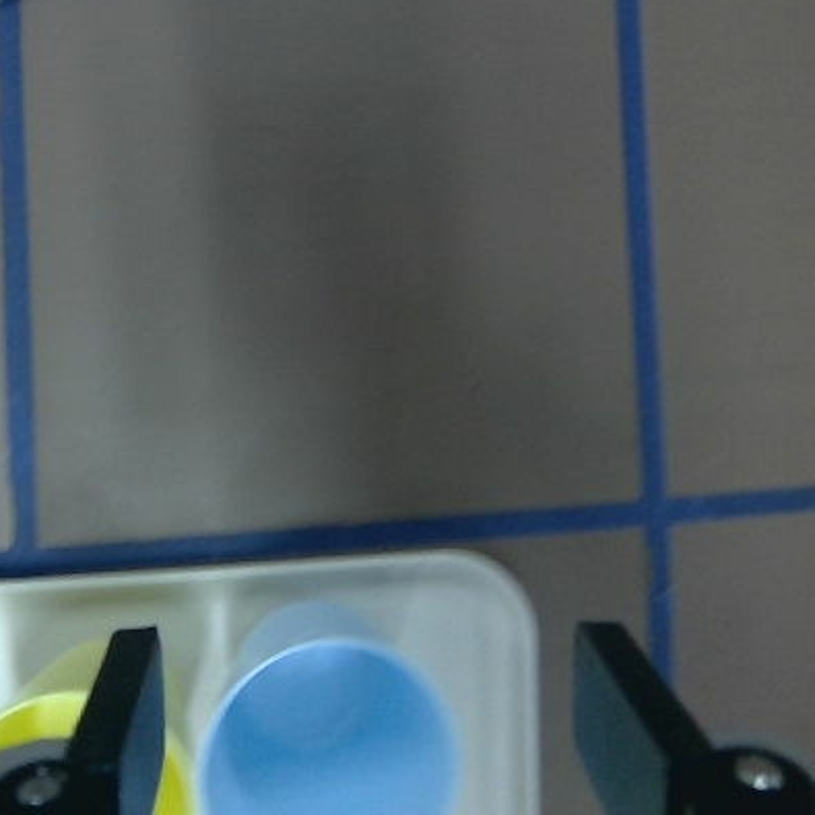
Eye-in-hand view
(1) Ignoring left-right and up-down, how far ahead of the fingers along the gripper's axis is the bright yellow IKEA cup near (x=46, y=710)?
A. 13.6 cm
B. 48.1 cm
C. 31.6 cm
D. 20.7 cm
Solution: A
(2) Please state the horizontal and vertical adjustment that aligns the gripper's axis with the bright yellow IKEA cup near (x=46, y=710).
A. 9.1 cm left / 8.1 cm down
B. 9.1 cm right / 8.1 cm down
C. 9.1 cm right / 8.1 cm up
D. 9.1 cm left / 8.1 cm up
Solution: A
